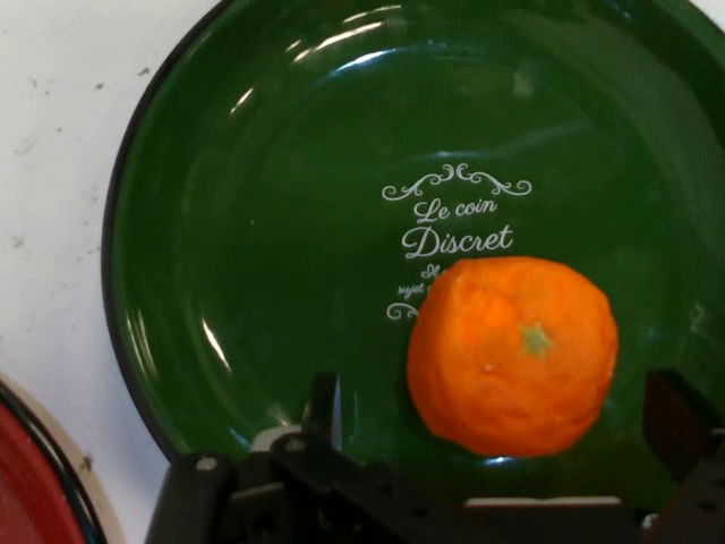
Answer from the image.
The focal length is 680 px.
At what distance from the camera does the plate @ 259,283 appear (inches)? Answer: 9.7 in.
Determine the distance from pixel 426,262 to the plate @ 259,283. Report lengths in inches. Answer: 2.4 in.
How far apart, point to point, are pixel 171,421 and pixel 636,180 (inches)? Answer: 7.1 in.
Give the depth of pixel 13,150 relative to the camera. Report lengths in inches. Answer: 10.4 in.
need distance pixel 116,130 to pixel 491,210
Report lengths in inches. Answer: 5.8 in.
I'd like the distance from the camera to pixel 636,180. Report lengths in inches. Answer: 9.9 in.
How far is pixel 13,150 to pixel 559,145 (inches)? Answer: 8.1 in.
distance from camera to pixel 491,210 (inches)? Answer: 9.9 in.
